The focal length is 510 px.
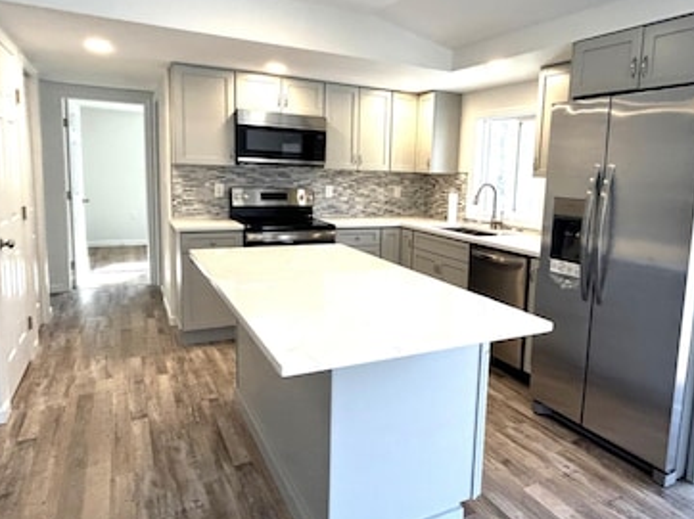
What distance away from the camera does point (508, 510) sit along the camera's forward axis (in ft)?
6.99

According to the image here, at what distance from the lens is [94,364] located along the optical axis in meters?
3.76

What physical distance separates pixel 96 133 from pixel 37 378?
230 inches

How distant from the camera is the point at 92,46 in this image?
3583mm

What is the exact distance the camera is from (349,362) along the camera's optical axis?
138 centimetres

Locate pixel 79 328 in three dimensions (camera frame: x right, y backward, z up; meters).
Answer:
(-2.19, -4.57, -0.56)

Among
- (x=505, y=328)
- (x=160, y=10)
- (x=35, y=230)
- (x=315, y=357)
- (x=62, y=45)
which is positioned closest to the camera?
(x=315, y=357)

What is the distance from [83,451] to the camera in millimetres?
2659

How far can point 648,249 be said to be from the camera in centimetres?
225

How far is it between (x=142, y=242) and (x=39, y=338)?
4.95 meters

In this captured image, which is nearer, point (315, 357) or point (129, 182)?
point (315, 357)

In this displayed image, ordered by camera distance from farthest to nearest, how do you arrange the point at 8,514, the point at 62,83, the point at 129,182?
the point at 129,182 > the point at 62,83 > the point at 8,514

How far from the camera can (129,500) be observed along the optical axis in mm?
2259

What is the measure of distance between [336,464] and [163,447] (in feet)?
4.25

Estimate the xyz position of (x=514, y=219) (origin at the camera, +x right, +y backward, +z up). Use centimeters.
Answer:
(147, -429, 36)

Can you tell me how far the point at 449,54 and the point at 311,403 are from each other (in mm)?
3053

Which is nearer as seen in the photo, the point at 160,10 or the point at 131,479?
the point at 131,479

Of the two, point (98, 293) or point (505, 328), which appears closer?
point (505, 328)

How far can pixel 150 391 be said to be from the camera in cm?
333

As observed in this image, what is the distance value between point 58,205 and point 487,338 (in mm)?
5248

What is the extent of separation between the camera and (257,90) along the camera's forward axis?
4.23m

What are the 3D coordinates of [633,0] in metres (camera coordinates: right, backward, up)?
(1.44, -2.37, 1.30)

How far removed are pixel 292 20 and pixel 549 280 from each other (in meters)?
2.26
